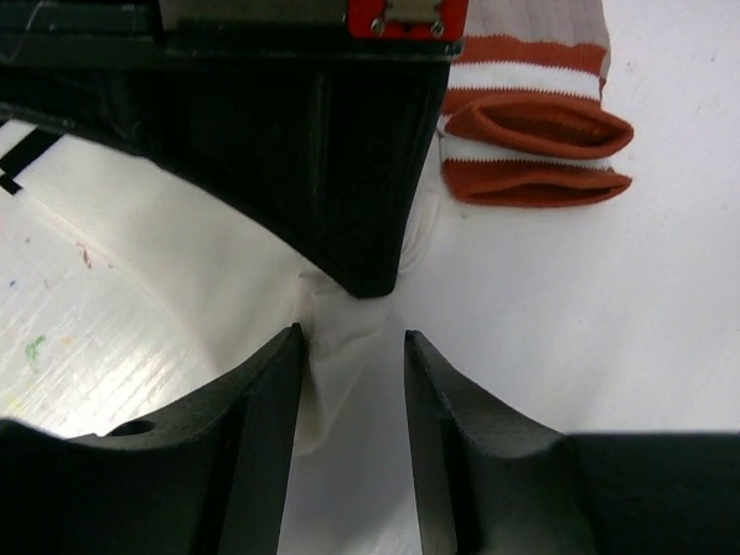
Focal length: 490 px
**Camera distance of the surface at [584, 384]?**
17.5 cm

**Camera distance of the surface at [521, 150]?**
16.9 cm

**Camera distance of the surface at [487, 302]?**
17.2 cm

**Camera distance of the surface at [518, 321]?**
17.4 cm

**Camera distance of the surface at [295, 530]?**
14.9 cm

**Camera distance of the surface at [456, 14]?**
7.9 cm

